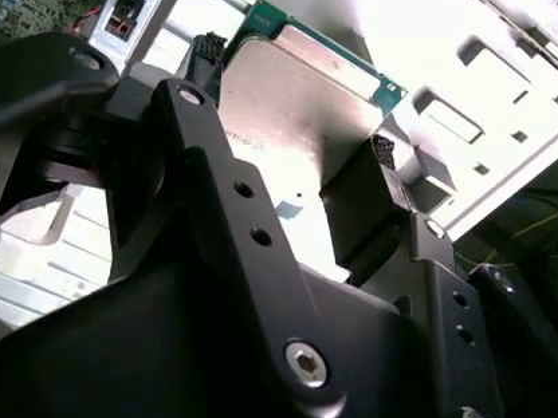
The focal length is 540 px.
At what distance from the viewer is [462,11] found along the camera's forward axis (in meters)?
0.376

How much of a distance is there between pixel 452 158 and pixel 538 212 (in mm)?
1283

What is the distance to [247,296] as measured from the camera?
0.237ft

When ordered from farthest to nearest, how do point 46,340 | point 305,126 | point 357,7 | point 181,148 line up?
point 357,7
point 305,126
point 181,148
point 46,340

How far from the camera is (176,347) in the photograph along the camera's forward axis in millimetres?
70

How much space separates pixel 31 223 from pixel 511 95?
0.349 meters

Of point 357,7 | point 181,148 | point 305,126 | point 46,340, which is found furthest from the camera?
point 357,7

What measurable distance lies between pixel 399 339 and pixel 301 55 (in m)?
0.084

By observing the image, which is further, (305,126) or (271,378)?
(305,126)

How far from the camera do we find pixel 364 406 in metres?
0.079

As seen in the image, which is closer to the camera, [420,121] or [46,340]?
[46,340]

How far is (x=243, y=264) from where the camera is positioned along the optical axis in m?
0.077

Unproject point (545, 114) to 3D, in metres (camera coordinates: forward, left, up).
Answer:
(0.440, -0.213, 0.075)

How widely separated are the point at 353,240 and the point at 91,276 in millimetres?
390

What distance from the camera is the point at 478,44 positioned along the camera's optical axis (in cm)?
39.0

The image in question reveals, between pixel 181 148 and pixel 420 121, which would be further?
pixel 420 121

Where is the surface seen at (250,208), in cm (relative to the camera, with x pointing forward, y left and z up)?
(8.8, 0.5, 0.0)

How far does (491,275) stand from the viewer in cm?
12.4

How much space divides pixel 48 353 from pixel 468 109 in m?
0.409

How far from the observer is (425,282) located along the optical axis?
0.107 meters

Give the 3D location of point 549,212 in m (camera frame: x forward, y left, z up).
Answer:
(1.596, -0.788, -0.011)

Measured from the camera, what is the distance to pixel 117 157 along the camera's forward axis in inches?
4.42
